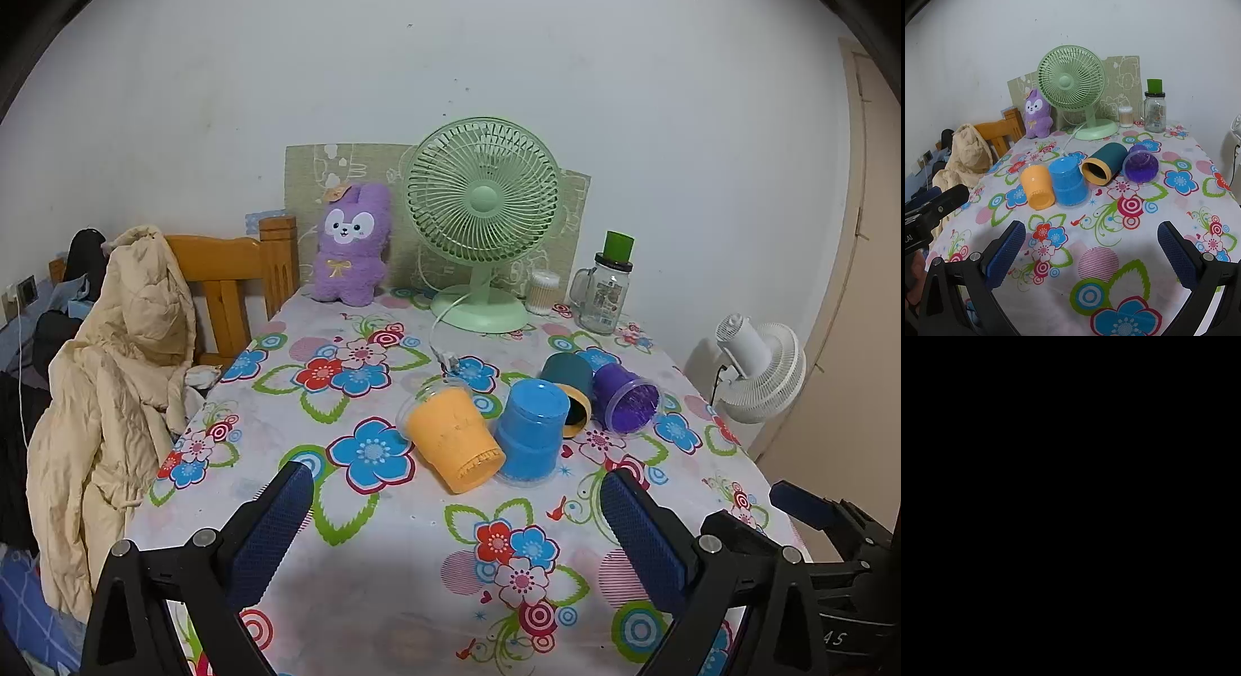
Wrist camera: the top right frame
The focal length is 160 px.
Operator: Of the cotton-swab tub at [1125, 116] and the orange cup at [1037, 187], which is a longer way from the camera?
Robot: the cotton-swab tub
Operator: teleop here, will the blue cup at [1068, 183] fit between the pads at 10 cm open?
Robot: yes
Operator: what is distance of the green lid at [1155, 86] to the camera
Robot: 42.9 cm
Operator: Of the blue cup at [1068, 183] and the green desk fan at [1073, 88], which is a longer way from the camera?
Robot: the green desk fan
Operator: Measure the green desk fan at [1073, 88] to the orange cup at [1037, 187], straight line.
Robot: 30.0 cm
